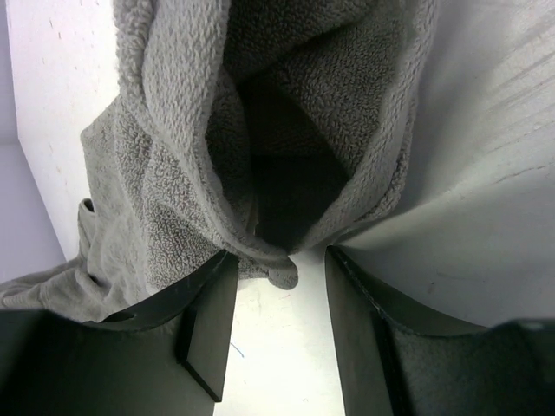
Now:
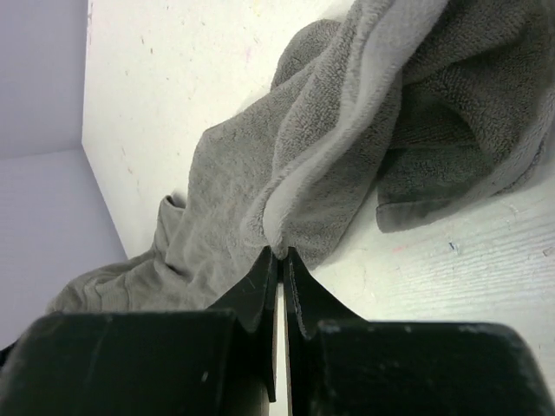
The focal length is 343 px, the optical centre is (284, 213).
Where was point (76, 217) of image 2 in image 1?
[10, 218]
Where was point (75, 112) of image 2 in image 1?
[5, 103]
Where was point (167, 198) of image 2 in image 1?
[85, 202]
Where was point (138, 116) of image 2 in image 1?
[58, 110]
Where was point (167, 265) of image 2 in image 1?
[89, 275]
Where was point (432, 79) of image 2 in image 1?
[275, 64]
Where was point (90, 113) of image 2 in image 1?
[21, 104]
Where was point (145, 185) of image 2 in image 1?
[71, 186]
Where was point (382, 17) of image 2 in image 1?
out of view
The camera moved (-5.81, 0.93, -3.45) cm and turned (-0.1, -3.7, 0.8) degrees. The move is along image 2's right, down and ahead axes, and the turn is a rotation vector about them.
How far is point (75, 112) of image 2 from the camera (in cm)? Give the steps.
Same point in image 1: (5, 103)
Lens distortion: small
Corrected for the turn = (5, 103) rotated by (0.1, 3.7, -0.8) degrees = (38, 111)
Parallax in x = 38 − 75 = -37 px
Pixels from centre = 38 − 284 = -246 px
Depth = (focal length × move right − pixels from centre × move ahead) ÷ parallax = (343 × (-5.81) − (-246) × (-3.45)) ÷ (-37) = (-1992.83 − 848.7) ÷ (-37) = -2841.53 ÷ (-37) = 76.8 cm
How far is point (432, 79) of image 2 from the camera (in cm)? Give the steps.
Same point in image 1: (275, 64)
Lens distortion: small
Corrected for the turn = (275, 64) rotated by (0.1, 3.7, -0.8) degrees = (295, 63)
Parallax in x = 295 − 432 = -137 px
Pixels from centre = 295 − 284 = 11 px
Depth = (focal length × move right − pixels from centre × move ahead) ÷ parallax = (343 × (-5.81) − 11 × (-3.45)) ÷ (-137) = (-1992.83 − (-37.95)) ÷ (-137) = -1954.88 ÷ (-137) = 14.3 cm
